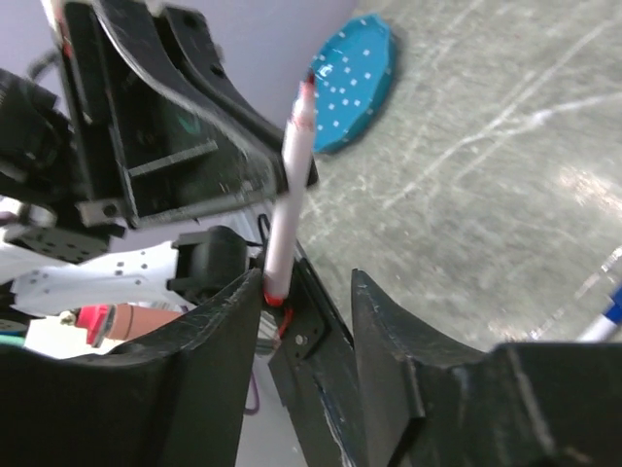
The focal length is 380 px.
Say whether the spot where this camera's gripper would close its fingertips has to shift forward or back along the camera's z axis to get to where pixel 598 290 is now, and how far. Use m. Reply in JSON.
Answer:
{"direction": "forward", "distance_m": 0.092}

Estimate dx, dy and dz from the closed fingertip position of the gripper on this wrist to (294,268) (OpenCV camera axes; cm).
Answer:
(-2.5, 2.9, 35.1)

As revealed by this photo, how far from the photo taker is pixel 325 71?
57.4 cm

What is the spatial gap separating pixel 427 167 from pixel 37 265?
1.190ft

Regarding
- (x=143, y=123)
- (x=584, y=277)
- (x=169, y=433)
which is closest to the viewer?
(x=169, y=433)

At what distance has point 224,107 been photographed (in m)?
0.148

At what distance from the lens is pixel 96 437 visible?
47 mm

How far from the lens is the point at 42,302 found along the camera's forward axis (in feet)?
1.369

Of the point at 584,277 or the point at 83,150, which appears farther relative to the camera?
the point at 584,277

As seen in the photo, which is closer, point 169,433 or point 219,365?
point 169,433

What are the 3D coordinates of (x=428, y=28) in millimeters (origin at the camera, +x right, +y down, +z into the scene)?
(126, -233, 436)

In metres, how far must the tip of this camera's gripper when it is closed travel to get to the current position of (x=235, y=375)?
0.054

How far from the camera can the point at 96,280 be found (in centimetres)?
41.0

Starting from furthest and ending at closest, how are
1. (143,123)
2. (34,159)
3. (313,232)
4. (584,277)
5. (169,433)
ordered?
(313,232), (584,277), (34,159), (143,123), (169,433)

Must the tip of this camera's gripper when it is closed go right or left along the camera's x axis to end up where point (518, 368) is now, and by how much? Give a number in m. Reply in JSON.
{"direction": "right", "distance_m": 0.023}

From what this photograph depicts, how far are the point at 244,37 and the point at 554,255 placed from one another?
0.525 m

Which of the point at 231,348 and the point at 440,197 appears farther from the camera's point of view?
the point at 440,197

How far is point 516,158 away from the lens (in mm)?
309

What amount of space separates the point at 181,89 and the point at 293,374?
14.81 inches

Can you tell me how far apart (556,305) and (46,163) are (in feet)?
1.093

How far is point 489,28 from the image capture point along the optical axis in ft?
1.204

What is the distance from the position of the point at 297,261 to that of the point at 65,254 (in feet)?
0.908

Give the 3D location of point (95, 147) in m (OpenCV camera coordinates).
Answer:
(-0.100, -0.038, 0.170)

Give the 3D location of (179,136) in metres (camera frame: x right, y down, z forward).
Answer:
(-0.058, -0.039, 0.158)

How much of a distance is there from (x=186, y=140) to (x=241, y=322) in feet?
0.275

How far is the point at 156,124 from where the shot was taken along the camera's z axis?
0.167m

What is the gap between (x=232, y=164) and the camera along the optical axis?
0.449 feet
